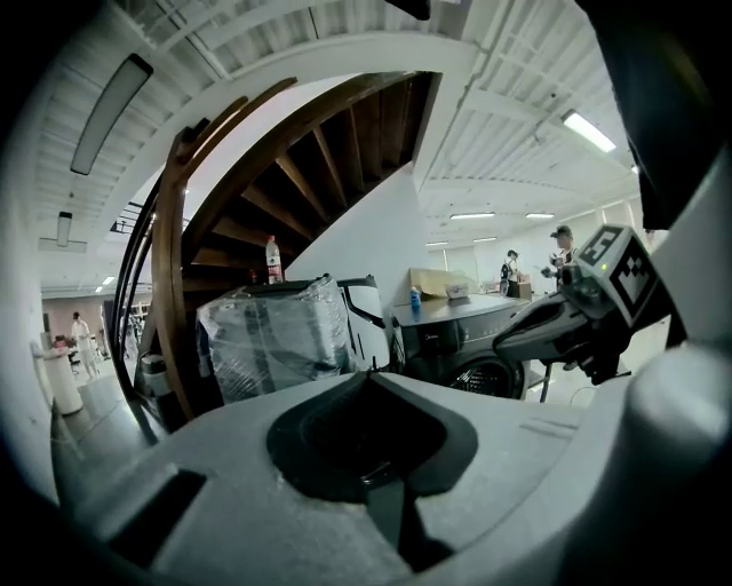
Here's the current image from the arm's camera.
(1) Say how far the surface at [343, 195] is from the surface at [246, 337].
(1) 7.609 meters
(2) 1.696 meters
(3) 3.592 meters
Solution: 2
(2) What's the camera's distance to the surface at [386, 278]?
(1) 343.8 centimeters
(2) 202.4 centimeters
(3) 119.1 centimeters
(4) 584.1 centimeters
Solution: 2
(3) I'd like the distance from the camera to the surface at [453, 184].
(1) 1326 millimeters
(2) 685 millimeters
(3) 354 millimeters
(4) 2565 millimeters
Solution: 4
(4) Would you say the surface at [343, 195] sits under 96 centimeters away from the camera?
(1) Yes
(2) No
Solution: 2
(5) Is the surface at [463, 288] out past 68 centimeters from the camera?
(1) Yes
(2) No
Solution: 1
